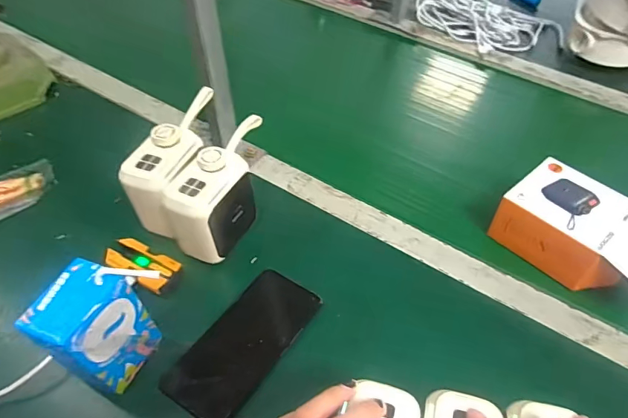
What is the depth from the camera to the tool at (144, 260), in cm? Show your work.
Opposite edges: (105, 250), (171, 285)
Actual size parallel to the image plane ≈ 7.5 cm
Apparent size = √((171 − 105)² + (285 − 250)²) = 75 px
Focal length ≈ 420 px
Distance = focal length × actual size ÷ apparent size = 420 × 7.5 ÷ 75 = 42.0 cm
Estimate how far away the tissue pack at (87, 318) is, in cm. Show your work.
Opposite edges: (49, 285), (148, 360)
Actual size parallel to the image plane ≈ 10.1 cm
Apparent size = √((148 − 49)² + (360 − 285)²) = 124 px
Distance = focal length × actual size ÷ apparent size = 420 × 10.1 ÷ 124 = 34.2 cm
